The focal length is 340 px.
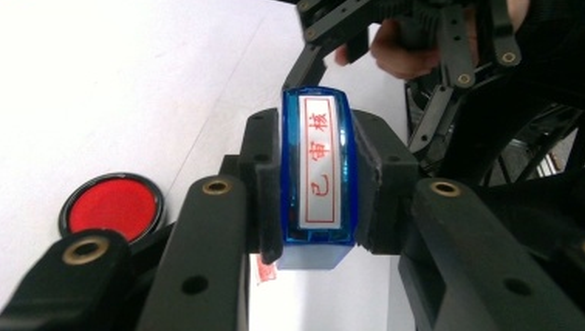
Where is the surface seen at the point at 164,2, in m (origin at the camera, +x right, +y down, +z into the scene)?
(-0.169, -0.216, 0.444)

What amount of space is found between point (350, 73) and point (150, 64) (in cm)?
22.8

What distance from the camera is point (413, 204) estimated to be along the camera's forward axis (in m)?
0.082

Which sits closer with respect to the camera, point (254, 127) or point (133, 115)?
point (254, 127)

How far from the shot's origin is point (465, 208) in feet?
0.237

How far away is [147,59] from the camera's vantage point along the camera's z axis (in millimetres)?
365

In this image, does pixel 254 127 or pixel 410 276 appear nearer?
pixel 410 276

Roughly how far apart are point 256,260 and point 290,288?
0.102 feet

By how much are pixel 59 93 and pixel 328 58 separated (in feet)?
0.964

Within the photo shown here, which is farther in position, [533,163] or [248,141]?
[533,163]

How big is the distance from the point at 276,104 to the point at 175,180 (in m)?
0.135

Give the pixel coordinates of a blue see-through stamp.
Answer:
[316,243]

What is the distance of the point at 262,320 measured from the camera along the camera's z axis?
21.5 cm

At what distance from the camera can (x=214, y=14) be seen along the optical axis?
1.457 ft

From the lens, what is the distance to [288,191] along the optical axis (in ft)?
0.326

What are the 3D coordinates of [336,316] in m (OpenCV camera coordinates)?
(0.030, 0.102, 0.225)

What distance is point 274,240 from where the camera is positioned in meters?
0.094

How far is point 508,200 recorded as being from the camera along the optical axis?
37.0 cm
